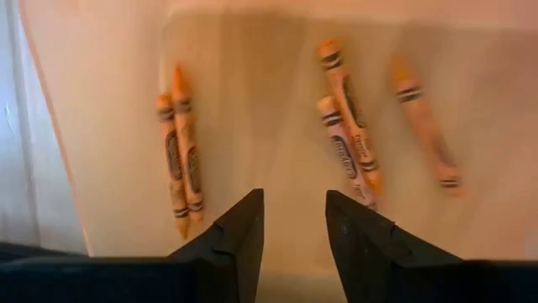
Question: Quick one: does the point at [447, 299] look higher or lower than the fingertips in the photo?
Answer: lower

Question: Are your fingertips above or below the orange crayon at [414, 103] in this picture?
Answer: below

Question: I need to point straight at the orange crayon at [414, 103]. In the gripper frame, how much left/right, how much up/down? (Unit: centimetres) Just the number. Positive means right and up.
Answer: 6.4, 3.2

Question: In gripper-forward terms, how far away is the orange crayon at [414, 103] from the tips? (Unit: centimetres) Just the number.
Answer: 4.6

